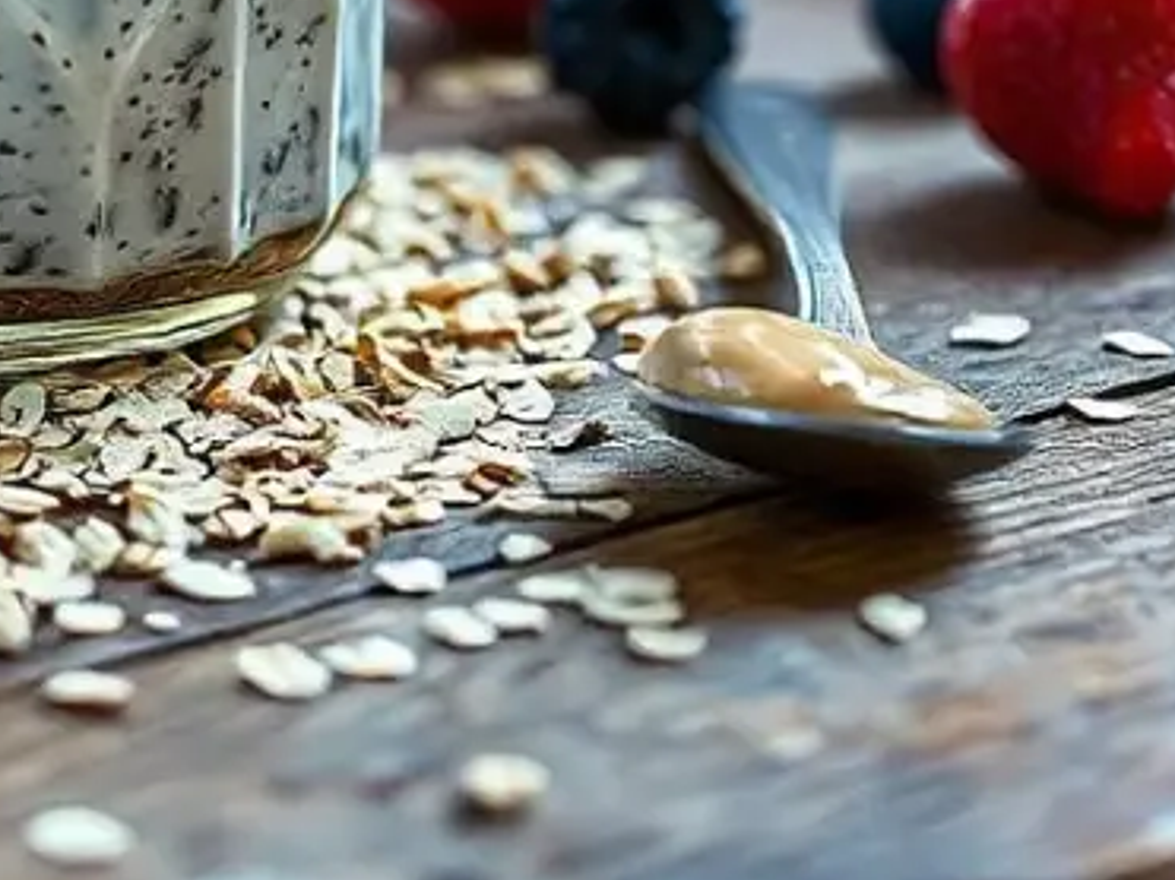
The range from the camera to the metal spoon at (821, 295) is 60.7 cm.
